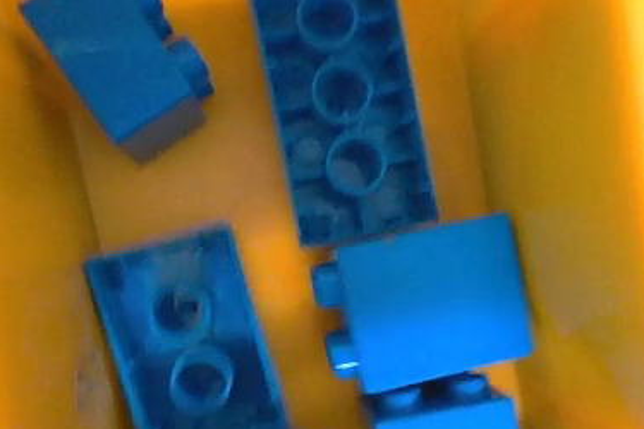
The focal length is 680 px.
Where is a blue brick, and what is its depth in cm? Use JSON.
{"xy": [325, 7], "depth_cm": 14.6}
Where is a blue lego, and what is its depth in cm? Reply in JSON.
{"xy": [100, 23], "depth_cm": 12.9}
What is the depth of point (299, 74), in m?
0.149
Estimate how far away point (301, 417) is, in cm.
17.3
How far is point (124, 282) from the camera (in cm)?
14.7
